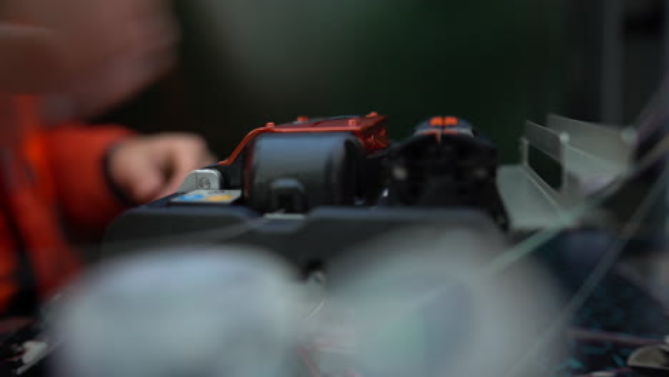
> What is the distance between the camera and the orange plastic component at (x=343, y=124)? No need to be exact.
Depth: 500 millimeters.
> Estimate the true distance between the orange plastic component at (x=343, y=124) and the point at (x=395, y=293). No need to be exact.
approx 135 millimeters
> camera to the point at (x=352, y=196) distance pls
No need to be exact.
I'd estimate 462 millimeters.
> What's the z-distance of the point at (x=395, y=293) from the camera? No need to be exact.
It's roughly 416 millimeters from the lens.
> Can you tell how far the point at (x=60, y=103) is from the camera? No need to be exact.
Roughly 685 millimeters from the viewpoint.
